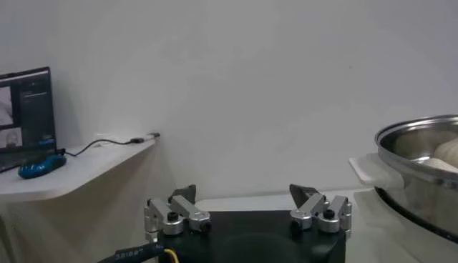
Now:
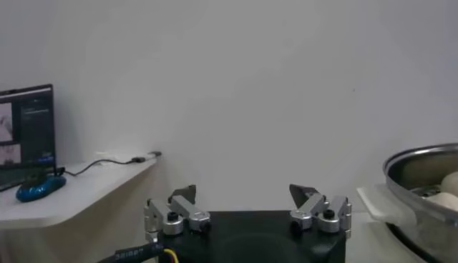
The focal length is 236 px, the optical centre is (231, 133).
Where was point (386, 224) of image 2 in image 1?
[376, 189]
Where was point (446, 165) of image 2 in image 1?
[438, 136]
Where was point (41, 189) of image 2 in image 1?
[42, 167]
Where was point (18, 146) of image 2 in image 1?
[19, 129]
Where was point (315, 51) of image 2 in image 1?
[312, 28]
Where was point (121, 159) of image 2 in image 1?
[120, 139]
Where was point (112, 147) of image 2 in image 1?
[111, 129]
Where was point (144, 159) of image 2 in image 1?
[142, 140]
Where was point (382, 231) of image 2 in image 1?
[372, 197]
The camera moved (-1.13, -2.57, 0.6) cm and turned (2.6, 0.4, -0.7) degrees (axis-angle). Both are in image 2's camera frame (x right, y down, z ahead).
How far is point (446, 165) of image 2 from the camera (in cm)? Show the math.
Match in image 1: (438, 136)
Lens distortion: small
With the camera's turn undone = (438, 136) rotated by (-2.6, -0.4, 0.7) degrees = (435, 149)
Disparity in y = 149 - 165 = -16 px
Pixels from centre = 149 - 133 = 16 px
Depth = (focal length * move down - pixels from centre * move ahead) / disparity = (236 * (-2.57) - 16 * 0.6) / (-16) = (-606.52 - 9.6) / (-16) = -616.12 / (-16) = 38.5 cm
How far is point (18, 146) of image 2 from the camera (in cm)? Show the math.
Match in image 1: (19, 129)
Lens distortion: small
With the camera's turn undone = (19, 129) rotated by (-2.6, -0.4, 0.7) degrees = (16, 137)
Disparity in y = 137 - 146 = -9 px, too small to triangulate
Estimated depth: about 70.1 cm
